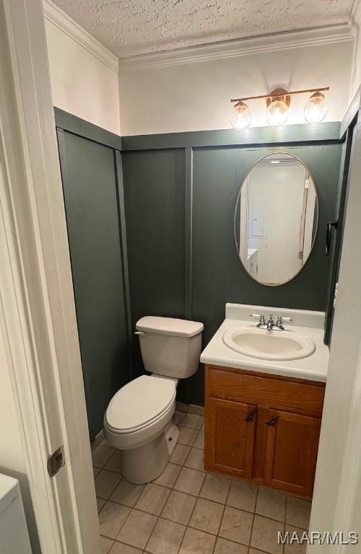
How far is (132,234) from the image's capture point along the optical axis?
2074 millimetres

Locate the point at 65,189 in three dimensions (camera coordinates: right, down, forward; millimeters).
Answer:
(-578, -440, 1486)

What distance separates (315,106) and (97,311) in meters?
1.64

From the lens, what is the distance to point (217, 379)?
1.55 metres

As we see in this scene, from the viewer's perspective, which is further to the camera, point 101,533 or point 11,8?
point 101,533

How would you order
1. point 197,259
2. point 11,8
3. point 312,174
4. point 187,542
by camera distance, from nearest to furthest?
point 11,8 → point 187,542 → point 312,174 → point 197,259

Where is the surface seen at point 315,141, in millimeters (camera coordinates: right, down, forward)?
(732, -736, 1610)

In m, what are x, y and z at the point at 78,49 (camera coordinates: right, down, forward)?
(-0.53, -1.17, 1.52)

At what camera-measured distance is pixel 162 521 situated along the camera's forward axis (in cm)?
148

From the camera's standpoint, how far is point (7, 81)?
52 cm

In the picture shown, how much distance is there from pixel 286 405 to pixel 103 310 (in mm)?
1178

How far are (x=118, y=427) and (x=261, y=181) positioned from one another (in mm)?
1573

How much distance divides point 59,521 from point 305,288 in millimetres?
1589

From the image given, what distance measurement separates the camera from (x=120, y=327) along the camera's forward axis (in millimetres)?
2094

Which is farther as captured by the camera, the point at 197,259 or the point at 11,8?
the point at 197,259

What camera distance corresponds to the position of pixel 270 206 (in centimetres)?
177

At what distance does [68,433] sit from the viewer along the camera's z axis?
28.4 inches

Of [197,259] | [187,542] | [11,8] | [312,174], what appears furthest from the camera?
[197,259]

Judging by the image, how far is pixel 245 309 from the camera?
1.91 meters

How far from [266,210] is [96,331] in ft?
4.19

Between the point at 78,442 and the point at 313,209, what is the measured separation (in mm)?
1599

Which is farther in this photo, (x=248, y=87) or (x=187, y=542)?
(x=248, y=87)

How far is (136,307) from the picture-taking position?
2.20 meters
